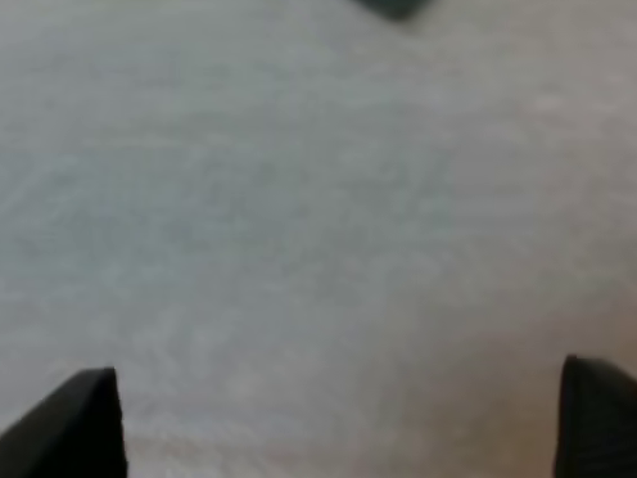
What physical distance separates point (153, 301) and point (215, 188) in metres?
0.070

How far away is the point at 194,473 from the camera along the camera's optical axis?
38.1cm

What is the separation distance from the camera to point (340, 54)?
448 millimetres

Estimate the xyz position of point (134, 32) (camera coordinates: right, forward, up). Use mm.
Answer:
(-109, 462, 123)

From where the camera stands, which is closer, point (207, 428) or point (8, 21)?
point (207, 428)

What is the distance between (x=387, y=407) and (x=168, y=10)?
0.864 ft

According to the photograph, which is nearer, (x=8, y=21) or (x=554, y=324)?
(x=554, y=324)

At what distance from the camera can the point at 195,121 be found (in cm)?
44.1

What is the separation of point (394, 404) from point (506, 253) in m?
0.096

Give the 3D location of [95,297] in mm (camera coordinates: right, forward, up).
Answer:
(-118, 412, -31)

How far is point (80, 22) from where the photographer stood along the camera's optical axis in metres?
0.467

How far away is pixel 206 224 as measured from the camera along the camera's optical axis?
0.421 m

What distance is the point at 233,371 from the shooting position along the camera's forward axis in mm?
395

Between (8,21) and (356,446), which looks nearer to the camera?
(356,446)

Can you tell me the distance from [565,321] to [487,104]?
12.5cm

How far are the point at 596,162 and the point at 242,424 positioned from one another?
0.229 meters

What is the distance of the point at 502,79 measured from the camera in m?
0.438

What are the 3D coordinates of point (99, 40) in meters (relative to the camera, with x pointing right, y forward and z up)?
(-0.130, 0.462, 0.118)

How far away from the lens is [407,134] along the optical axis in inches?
16.94

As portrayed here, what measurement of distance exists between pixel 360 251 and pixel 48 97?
0.204m

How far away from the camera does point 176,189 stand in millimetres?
428
